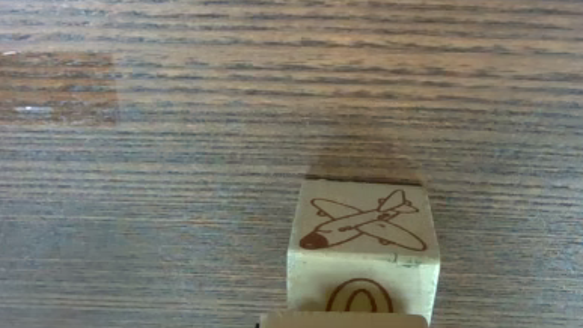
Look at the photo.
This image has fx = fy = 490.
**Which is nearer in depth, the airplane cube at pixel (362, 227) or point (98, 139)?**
the airplane cube at pixel (362, 227)

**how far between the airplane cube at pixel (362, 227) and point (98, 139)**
approximately 6.8 cm

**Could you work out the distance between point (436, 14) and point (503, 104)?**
approximately 2.6 cm

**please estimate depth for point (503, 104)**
approximately 10.5 cm

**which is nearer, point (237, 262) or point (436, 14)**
point (436, 14)

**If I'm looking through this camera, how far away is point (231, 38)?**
approximately 10.8 cm

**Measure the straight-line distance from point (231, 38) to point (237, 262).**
approximately 6.1 cm

